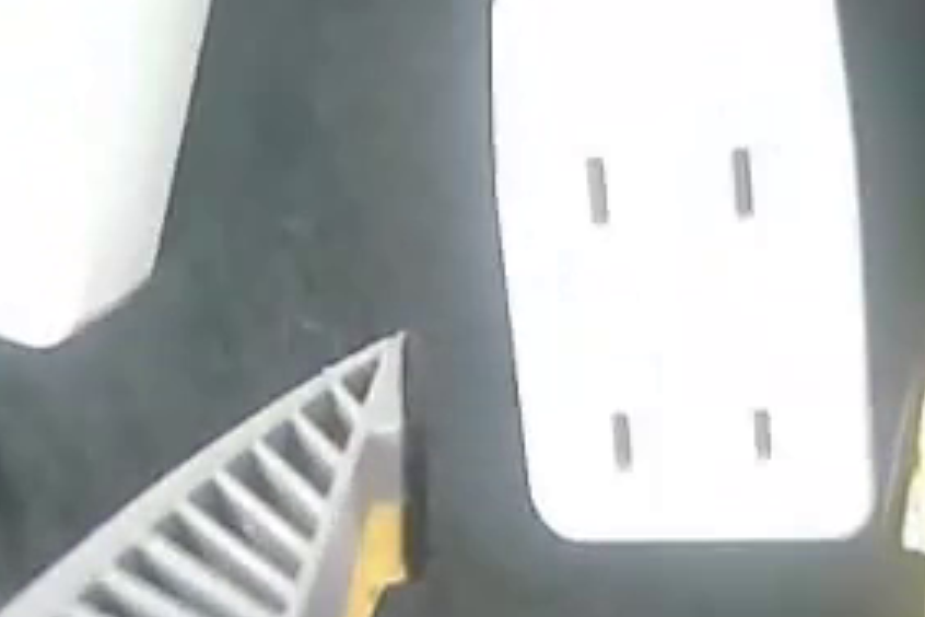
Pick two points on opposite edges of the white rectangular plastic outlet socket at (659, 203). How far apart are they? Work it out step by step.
True span ≈ 2.7 cm
Edges: (497, 214), (857, 190)
Span in the image = √((857 − 497)² + (214 − 190)²) = 361 px
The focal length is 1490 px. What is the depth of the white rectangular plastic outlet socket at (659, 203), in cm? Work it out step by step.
Distance from the camera = focal length × true span ÷ span in the image = 1490 × 2.7 ÷ 361 = 11.1 cm
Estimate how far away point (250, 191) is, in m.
0.15
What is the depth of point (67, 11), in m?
0.13
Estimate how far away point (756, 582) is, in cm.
14.8
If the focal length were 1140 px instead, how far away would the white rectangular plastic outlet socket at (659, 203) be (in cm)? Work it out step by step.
Distance from the camera = focal length × true span ÷ span in the image = 1140 × 2.7 ÷ 361 = 8.5 cm
